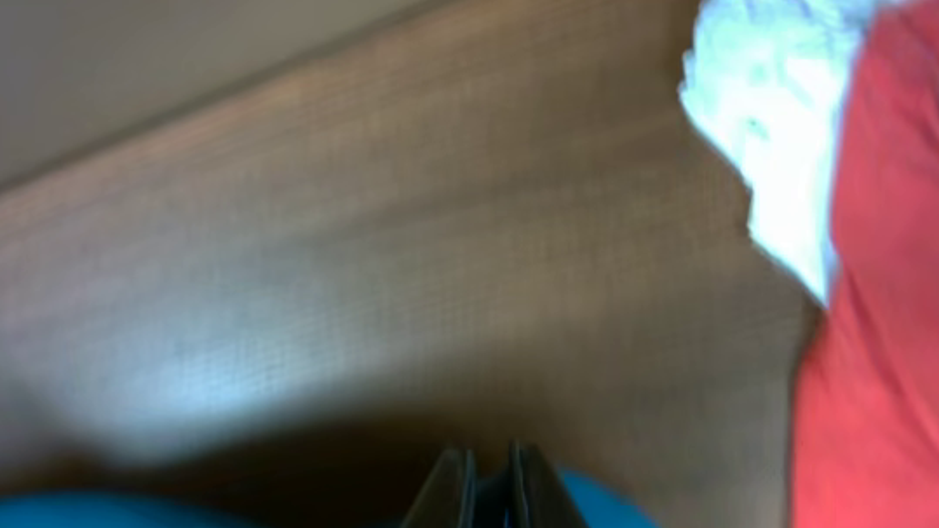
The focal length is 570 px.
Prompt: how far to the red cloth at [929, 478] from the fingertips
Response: Roughly 262 millimeters

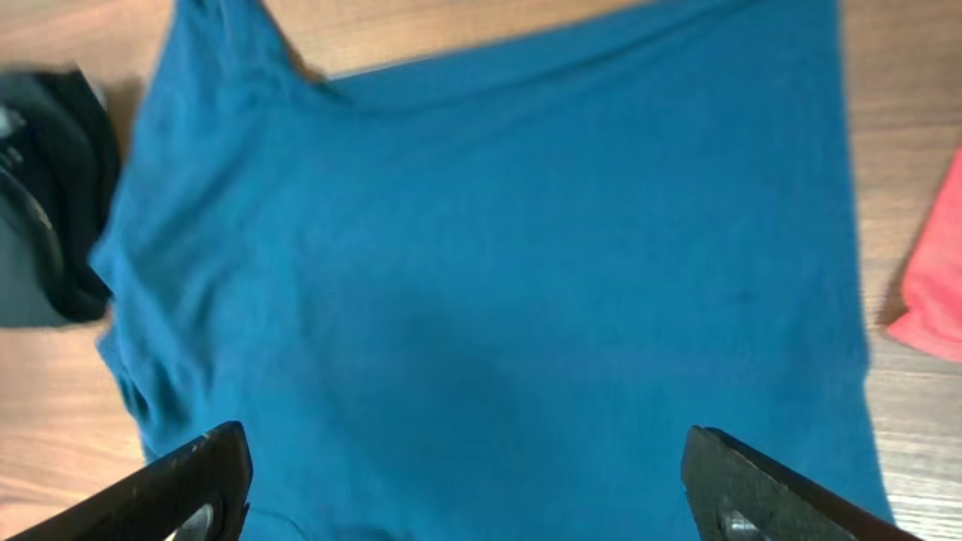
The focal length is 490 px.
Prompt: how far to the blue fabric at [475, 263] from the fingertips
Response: Roughly 337 millimeters

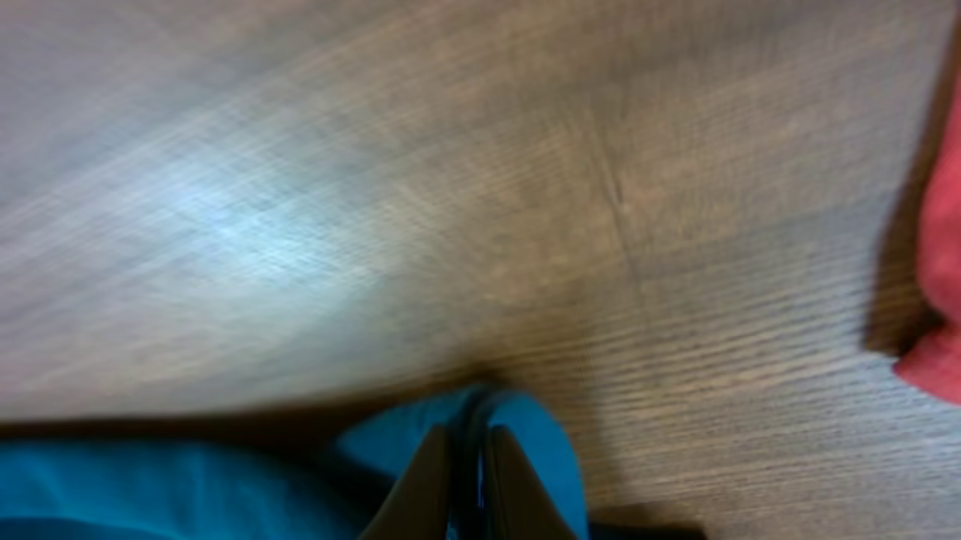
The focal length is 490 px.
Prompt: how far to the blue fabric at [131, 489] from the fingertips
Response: Roughly 195 millimeters

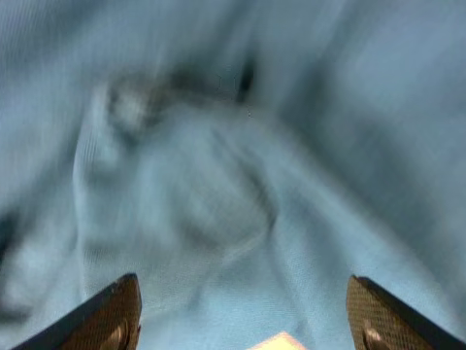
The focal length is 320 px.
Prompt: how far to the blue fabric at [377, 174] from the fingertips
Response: Roughly 81 millimeters

